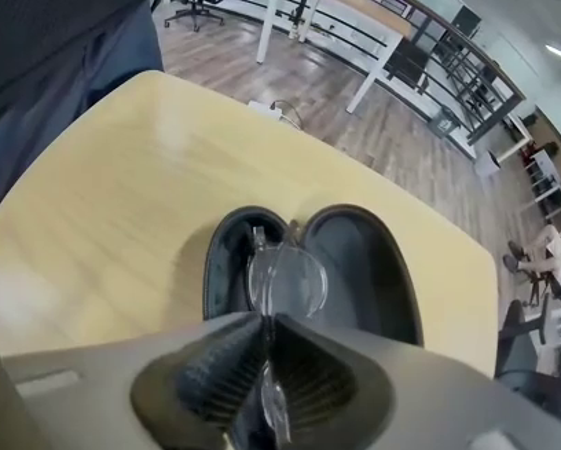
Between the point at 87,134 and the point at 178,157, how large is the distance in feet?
0.373

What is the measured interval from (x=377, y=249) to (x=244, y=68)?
6.150 ft

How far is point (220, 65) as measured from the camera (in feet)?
4.517

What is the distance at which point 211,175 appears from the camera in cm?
18.2

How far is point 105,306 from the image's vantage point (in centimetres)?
11.8

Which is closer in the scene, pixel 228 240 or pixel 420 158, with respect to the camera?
pixel 228 240

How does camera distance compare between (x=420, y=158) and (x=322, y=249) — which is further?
(x=420, y=158)

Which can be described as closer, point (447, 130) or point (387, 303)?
point (387, 303)

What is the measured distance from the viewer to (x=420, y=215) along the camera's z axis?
24.7 cm

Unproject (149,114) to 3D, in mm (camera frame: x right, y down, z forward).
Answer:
(-146, -121, 186)

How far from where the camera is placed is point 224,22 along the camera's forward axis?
1.745m

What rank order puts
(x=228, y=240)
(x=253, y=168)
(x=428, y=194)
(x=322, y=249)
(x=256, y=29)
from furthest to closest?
1. (x=256, y=29)
2. (x=428, y=194)
3. (x=253, y=168)
4. (x=322, y=249)
5. (x=228, y=240)

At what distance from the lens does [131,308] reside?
125 mm

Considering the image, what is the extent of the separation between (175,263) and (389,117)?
2241 millimetres

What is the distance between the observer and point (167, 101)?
7.87 inches

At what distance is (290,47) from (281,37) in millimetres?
246

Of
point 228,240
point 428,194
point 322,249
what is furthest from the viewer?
point 428,194

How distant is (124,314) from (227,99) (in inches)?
9.82

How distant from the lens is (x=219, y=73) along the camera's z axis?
1.333 m

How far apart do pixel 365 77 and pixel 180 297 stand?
2737mm

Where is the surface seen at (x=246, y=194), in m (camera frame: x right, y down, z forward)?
(-0.031, -0.028, 0.185)

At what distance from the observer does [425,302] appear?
0.663 ft

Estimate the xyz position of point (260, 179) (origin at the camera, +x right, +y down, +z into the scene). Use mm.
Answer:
(-19, -44, 195)
